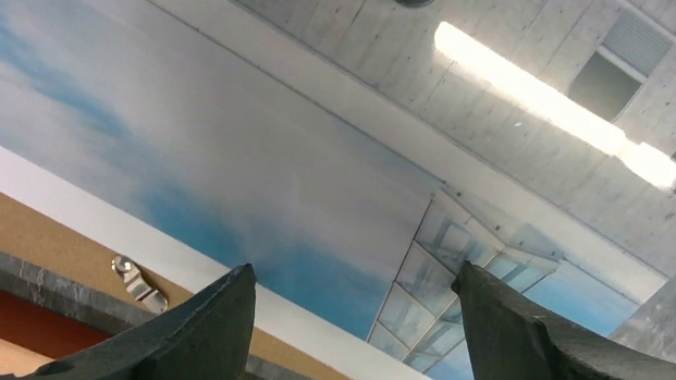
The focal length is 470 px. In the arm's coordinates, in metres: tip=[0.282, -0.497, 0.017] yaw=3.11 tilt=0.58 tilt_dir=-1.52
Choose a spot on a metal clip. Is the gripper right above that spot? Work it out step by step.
Metal clip: pixel (154, 299)
Spot straight below the gripper: (359, 271)
Gap right in the picture ≈ -0.069 m
Gap up in the picture ≈ -0.011 m
Picture right, in the arm's axes = (cos(yaw), sin(yaw)) = (cos(3.11), sin(3.11)) = (-1.000, 0.032)
Picture up, in the arm's axes = (-sin(yaw), cos(yaw)) = (-0.032, -1.000)
Move = gap right * picture right + gap up * picture up = -0.069 * (-1.000, 0.032) + (-0.011) * (-0.032, -1.000) = (0.069, 0.009) m
Target = tip + move = (0.282, -0.497) + (0.069, 0.009) = (0.351, -0.488) m
Distance to move = sqrt(0.069^2 + 0.009^2) = 0.070 m
Lined up (within 0.02 m)? 0.070 >= 0.02, so no
